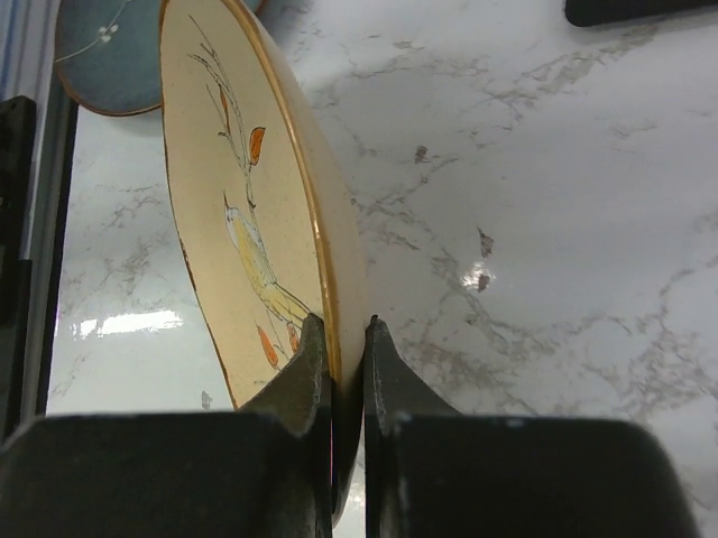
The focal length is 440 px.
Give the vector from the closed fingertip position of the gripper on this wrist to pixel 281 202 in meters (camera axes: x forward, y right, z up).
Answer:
(0.002, -0.024, 0.044)

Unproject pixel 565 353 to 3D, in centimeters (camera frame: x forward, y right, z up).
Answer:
(19.6, 9.4, -3.8)

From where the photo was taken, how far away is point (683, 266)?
0.19 metres

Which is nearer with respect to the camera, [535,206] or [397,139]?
[535,206]

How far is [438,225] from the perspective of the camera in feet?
0.75

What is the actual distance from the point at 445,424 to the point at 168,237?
0.30m

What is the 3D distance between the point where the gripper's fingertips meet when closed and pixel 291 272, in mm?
31

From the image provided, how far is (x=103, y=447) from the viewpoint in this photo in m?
0.03

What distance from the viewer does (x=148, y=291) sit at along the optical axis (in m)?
0.29

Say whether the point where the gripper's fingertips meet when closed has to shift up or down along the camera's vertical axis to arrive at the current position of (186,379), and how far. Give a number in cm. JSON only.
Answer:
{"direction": "down", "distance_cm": 4.6}

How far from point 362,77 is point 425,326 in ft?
0.51

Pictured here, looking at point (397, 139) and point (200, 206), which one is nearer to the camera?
point (200, 206)

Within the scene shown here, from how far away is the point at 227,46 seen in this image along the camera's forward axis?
0.472ft

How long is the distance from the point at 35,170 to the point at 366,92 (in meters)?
0.29

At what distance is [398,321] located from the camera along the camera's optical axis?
0.745 ft

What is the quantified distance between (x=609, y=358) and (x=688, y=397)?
3.1 centimetres

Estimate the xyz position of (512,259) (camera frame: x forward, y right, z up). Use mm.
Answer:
(213, 75, 5)

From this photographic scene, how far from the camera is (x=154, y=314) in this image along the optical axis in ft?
0.94

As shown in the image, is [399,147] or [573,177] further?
[399,147]

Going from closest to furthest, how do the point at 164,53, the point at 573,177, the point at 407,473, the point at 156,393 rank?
the point at 407,473 → the point at 164,53 → the point at 573,177 → the point at 156,393

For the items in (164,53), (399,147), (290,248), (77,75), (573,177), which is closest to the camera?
(290,248)

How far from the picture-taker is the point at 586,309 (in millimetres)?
197

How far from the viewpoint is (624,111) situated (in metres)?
0.21

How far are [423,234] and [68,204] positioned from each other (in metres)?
0.28

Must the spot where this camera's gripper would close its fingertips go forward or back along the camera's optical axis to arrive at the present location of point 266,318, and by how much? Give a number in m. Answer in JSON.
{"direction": "forward", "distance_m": 0.048}

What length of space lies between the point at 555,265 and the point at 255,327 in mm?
146

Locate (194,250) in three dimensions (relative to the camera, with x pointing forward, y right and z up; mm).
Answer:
(245, -91, 11)
